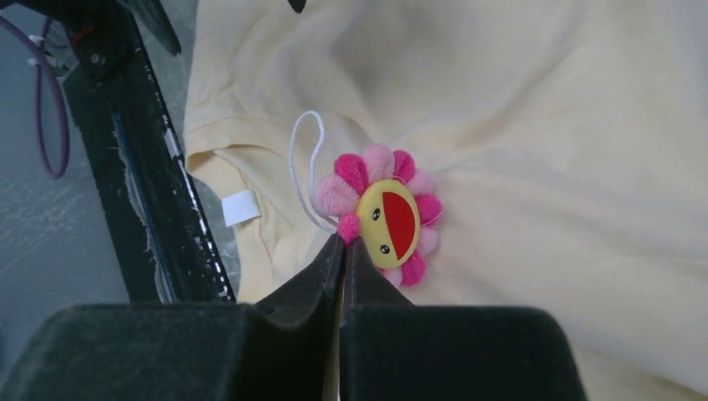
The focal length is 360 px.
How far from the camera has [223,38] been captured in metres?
0.325

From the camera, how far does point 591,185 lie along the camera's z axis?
0.202 m

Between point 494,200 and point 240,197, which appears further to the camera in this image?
point 240,197

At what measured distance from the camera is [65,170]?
1.354ft

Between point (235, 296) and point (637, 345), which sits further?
point (235, 296)

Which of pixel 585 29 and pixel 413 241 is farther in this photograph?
pixel 585 29

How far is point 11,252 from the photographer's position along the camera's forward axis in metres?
0.449

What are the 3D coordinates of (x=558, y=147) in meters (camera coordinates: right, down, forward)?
(0.116, -0.030, 0.211)

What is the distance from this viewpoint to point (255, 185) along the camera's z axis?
300 millimetres

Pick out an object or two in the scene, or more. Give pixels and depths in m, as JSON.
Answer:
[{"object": "brooch", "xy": [388, 217], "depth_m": 0.157}]

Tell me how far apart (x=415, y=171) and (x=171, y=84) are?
0.975 feet

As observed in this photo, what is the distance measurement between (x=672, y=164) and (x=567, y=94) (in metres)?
0.065

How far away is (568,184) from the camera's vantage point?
0.207 metres

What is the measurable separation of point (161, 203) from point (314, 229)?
0.175 metres

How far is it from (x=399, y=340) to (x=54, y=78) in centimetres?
56.8

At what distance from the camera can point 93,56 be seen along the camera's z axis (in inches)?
15.60

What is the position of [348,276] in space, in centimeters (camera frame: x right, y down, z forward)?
(-0.3, 2.1, 9.8)

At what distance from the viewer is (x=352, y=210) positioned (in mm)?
150
